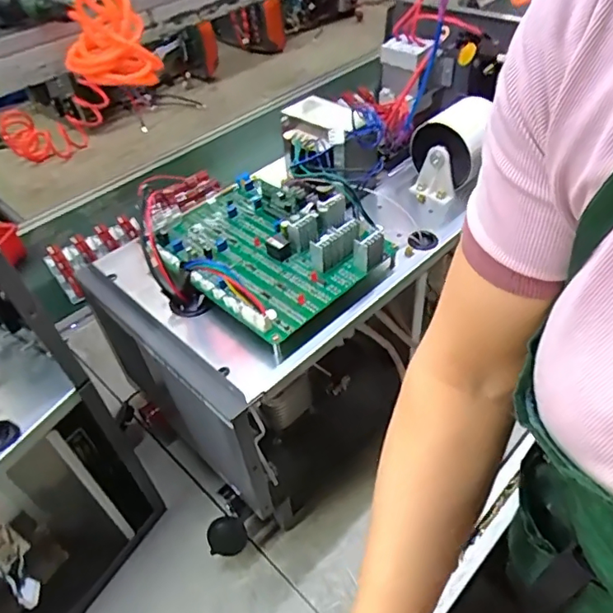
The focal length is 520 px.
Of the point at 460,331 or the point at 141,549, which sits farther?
the point at 141,549

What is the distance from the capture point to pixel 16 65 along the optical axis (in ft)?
2.126

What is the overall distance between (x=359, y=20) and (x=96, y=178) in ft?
3.743

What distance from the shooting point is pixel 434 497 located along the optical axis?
1.123 ft

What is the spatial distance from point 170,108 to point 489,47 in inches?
36.11

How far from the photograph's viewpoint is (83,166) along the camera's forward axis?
3.885 ft

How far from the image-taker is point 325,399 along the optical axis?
66.0cm

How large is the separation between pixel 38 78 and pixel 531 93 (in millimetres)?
663

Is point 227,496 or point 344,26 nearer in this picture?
point 227,496

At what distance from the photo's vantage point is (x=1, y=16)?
0.637 metres

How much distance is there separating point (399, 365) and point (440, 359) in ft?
0.843

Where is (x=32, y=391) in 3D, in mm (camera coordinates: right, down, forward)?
(-232, 72, 444)

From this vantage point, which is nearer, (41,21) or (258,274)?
(258,274)

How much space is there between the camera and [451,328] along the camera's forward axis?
1.124ft

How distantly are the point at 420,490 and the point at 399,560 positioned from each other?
0.151ft

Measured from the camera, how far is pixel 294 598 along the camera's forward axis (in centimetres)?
53.2

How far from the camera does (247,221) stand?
546 mm

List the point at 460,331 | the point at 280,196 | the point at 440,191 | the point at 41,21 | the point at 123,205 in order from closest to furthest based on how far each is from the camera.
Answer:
the point at 460,331
the point at 280,196
the point at 440,191
the point at 41,21
the point at 123,205

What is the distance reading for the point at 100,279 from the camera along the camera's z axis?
1.700 feet

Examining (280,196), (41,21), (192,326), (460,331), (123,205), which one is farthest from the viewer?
(123,205)

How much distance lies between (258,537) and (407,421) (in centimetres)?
31.1

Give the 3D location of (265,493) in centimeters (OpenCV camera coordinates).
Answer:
(-4.3, 19.6, 54.7)

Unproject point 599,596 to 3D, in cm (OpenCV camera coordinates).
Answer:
(20.1, 19.9, 35.9)
